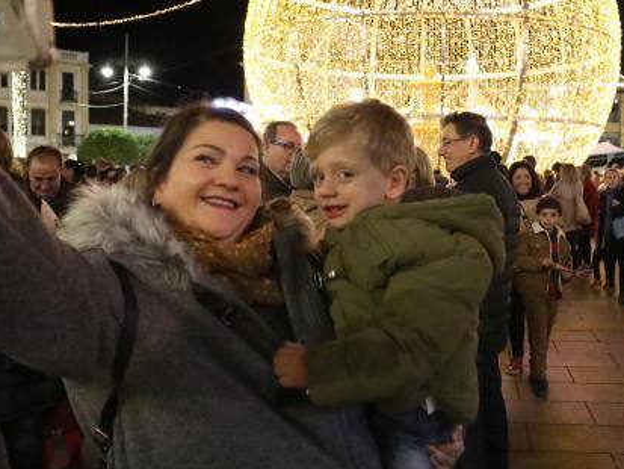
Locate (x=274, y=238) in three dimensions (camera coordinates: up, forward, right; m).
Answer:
(-0.01, 1.69, -0.08)

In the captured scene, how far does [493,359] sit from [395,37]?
6920 mm

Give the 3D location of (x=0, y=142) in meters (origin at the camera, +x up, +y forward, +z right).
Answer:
(0.44, 3.77, -1.47)

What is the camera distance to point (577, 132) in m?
10.9

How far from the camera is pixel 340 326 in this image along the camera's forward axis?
5.70 ft

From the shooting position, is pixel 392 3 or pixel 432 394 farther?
pixel 392 3

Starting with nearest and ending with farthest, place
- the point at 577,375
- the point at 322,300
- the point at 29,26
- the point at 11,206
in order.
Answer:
the point at 29,26, the point at 11,206, the point at 322,300, the point at 577,375

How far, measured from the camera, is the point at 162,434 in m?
1.44

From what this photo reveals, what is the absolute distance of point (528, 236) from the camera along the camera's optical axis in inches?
267

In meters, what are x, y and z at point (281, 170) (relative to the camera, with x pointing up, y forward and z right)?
(0.40, 4.99, -0.19)

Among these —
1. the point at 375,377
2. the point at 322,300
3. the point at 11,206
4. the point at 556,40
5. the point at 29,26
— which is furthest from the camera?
the point at 556,40

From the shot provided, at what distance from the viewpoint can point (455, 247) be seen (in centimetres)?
180

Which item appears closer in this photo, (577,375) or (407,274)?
(407,274)

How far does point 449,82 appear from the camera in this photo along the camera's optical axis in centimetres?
1056

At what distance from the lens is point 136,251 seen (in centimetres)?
146

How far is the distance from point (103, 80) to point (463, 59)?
6554 cm

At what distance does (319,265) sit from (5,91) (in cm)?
6431

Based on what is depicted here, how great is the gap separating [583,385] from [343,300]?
5561 mm

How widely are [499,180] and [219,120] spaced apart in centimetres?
256

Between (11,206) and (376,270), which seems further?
(376,270)

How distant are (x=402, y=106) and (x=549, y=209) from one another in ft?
11.5

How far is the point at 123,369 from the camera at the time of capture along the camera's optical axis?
1.42 metres

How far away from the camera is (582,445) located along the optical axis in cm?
534
